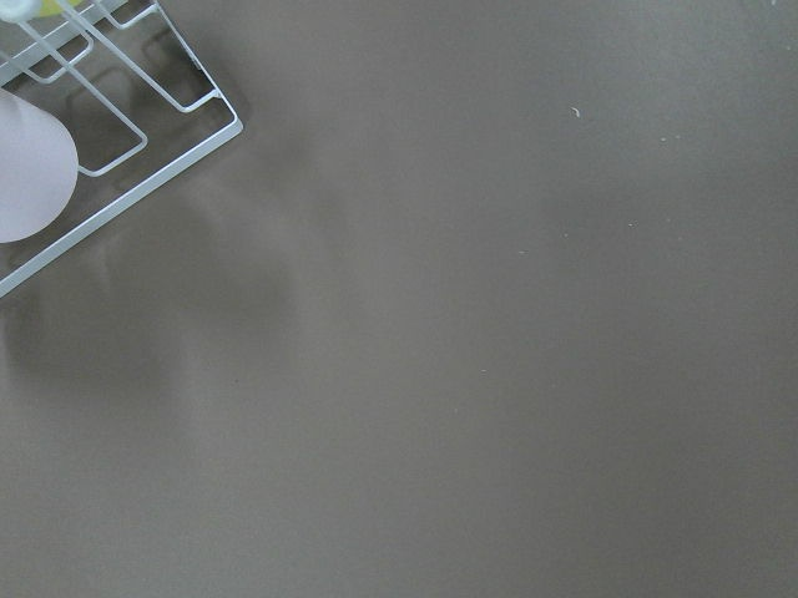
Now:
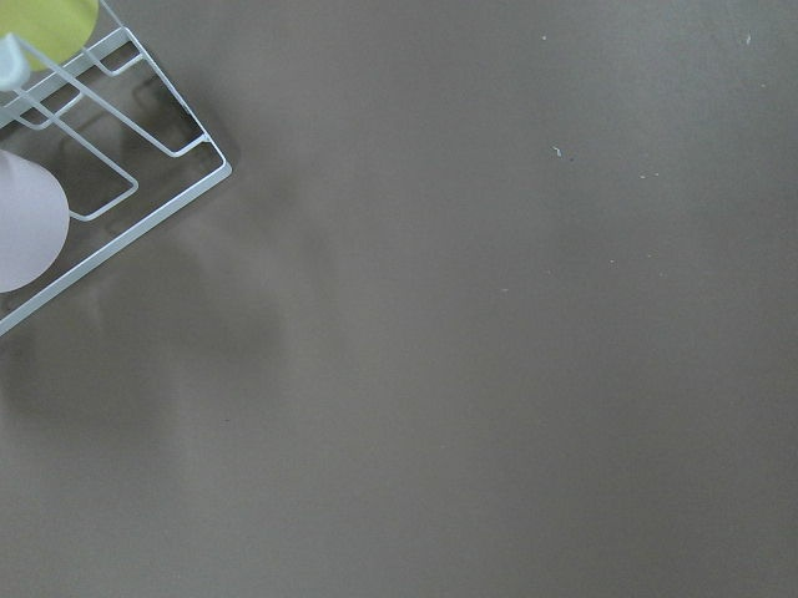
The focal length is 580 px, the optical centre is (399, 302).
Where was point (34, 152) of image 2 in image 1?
[42, 104]
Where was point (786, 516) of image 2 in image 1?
out of view
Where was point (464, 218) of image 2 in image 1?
[480, 179]
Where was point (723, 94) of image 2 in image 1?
[747, 55]
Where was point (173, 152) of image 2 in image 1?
[184, 107]
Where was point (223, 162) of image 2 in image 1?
[234, 119]
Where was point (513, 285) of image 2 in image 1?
[529, 248]
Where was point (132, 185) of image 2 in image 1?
[142, 139]
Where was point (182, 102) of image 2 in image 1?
[193, 57]
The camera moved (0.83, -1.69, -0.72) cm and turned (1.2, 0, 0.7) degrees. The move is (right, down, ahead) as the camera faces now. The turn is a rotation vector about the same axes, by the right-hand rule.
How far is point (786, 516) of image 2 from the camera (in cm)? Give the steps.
Match in image 1: out of view, so can't triangulate
Depth ~ 36.0 cm
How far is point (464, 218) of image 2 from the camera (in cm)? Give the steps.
Match in image 1: (480, 179)
Lens distortion: small
Corrected for the turn = (480, 179) rotated by (-1.2, 0, -0.7) degrees = (478, 191)
Shift in y = 191 - 218 = -27 px
Pixels from centre = 191 - 302 = -111 px
Depth = (focal length * move down - pixels from centre * move ahead) / shift = (580 * (-1.69) - (-111) * (-0.72)) / (-27) = (-980.2 - 79.92) / (-27) = -1060.12 / (-27) = 39.3 cm
